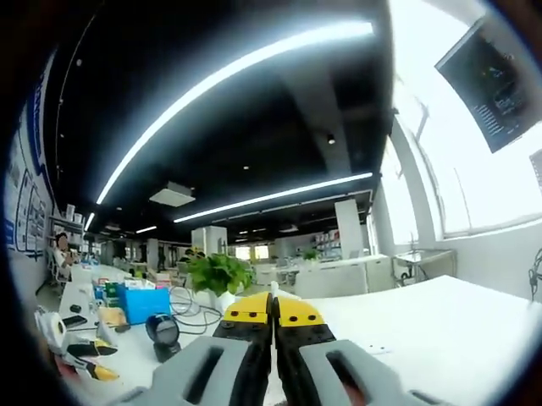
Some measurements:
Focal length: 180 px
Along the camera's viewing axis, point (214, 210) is 15 feet out.
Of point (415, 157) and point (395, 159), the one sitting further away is point (395, 159).
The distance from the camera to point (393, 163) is 9 feet.
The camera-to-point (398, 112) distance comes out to 6 feet.
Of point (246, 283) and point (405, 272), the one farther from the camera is point (405, 272).
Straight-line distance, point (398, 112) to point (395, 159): 3 feet.
